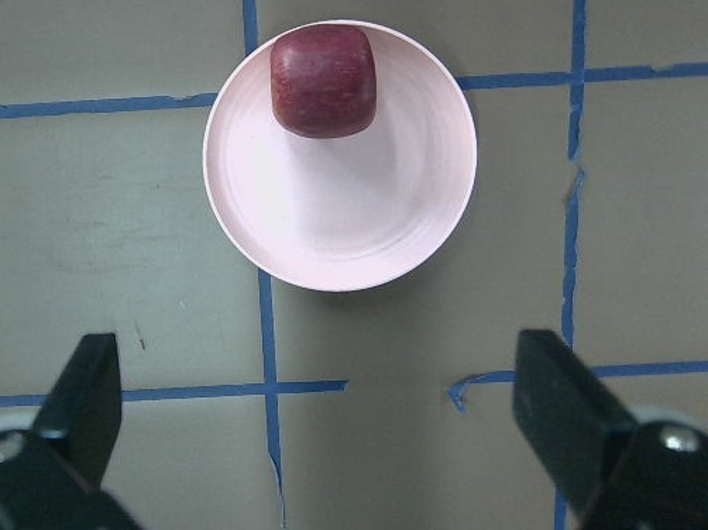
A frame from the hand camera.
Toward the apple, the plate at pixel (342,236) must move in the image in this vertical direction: up.
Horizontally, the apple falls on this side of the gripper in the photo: right
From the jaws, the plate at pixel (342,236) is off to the right as seen in the photo.
